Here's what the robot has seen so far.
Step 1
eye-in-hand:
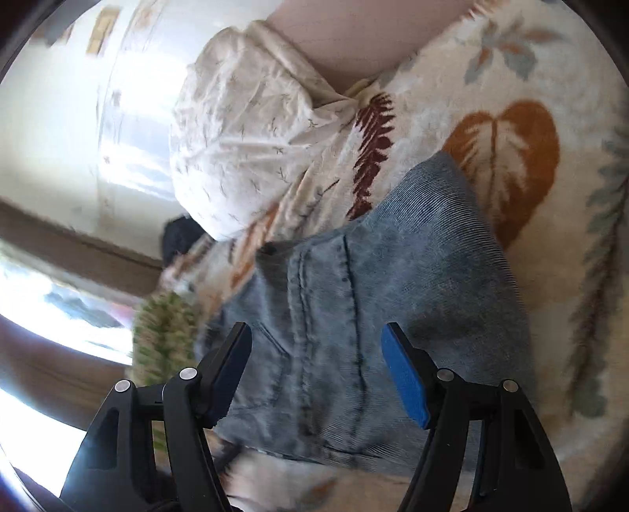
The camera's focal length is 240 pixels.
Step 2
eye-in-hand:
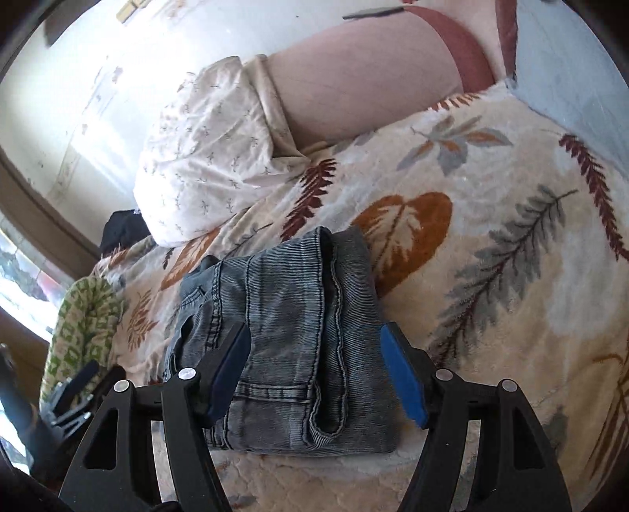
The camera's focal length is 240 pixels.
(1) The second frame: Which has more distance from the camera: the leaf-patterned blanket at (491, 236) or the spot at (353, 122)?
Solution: the spot at (353, 122)
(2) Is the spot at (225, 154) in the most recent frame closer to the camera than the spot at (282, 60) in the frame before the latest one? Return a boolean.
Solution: false
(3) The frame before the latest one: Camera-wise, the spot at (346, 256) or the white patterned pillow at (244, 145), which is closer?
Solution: the spot at (346, 256)
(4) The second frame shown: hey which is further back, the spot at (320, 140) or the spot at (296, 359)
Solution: the spot at (320, 140)
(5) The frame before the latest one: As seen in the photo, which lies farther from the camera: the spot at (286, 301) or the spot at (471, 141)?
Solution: the spot at (286, 301)
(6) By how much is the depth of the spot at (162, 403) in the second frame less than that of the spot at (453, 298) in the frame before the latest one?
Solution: 5.3 centimetres
